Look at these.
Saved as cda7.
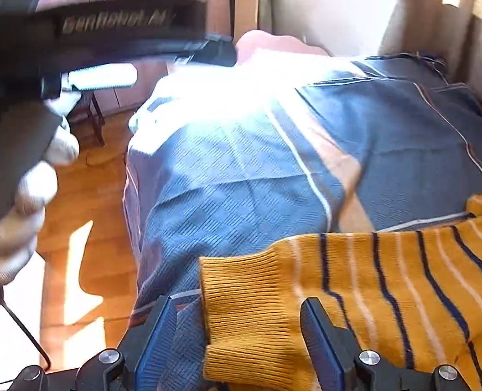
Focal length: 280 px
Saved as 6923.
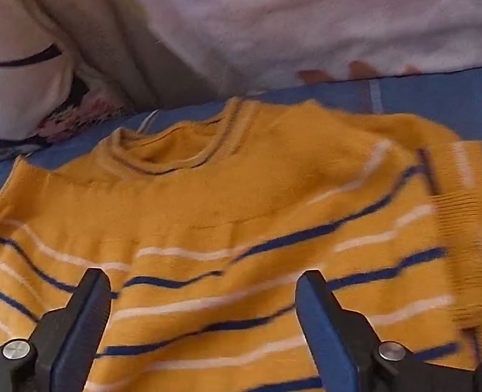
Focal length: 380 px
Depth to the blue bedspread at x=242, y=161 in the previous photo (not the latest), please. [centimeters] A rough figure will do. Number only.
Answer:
21
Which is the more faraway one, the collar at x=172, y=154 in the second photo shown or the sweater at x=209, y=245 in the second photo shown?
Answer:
collar
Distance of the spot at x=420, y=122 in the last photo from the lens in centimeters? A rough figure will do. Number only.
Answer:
21
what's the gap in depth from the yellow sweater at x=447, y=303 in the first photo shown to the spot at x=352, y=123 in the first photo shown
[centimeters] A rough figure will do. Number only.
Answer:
13
